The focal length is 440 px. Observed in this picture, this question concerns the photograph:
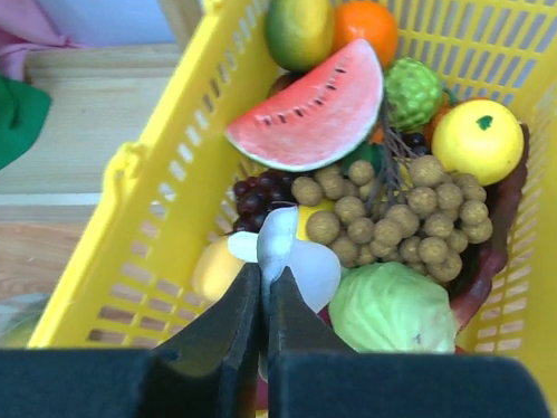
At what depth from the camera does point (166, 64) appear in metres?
0.604

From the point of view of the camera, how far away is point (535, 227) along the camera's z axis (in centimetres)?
36.5

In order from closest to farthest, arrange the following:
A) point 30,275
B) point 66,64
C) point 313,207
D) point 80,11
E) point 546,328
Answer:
point 546,328
point 313,207
point 30,275
point 80,11
point 66,64

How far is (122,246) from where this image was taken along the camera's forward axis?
282 mm

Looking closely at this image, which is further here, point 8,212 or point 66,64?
point 66,64

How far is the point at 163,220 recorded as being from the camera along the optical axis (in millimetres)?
321

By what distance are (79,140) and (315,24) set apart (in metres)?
0.375

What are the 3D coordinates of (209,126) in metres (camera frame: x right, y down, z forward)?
(-0.056, -0.066, 0.355)

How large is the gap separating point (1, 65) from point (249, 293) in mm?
637

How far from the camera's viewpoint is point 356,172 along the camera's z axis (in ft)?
1.217

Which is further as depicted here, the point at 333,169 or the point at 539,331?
the point at 333,169

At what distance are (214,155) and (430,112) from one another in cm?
23.6

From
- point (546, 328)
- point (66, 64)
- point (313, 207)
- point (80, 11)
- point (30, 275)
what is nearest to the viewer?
point (546, 328)

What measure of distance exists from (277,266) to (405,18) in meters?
0.393

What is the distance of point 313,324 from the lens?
93 millimetres

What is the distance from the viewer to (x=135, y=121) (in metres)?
0.595

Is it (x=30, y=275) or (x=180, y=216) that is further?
(x=30, y=275)

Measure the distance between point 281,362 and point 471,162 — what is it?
0.397 meters

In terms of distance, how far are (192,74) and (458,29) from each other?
282 millimetres

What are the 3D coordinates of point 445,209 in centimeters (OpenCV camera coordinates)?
(13.1, 0.1, 33.7)

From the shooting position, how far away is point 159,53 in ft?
1.939

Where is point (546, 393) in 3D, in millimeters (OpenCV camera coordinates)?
(174, 120, 273)

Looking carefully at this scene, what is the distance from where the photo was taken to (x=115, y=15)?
577 mm
